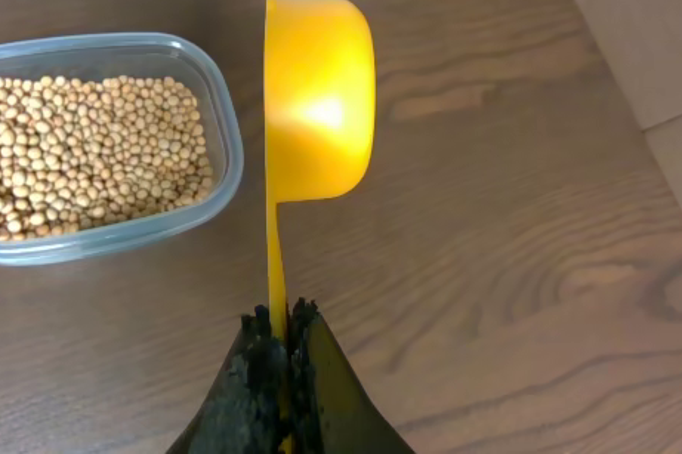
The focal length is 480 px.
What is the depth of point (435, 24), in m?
0.454
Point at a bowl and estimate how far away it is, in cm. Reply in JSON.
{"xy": [90, 56], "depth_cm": 27.5}
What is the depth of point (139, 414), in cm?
28.6
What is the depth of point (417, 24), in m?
0.447
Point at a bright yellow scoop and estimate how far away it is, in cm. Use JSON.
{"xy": [333, 107], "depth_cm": 12.0}
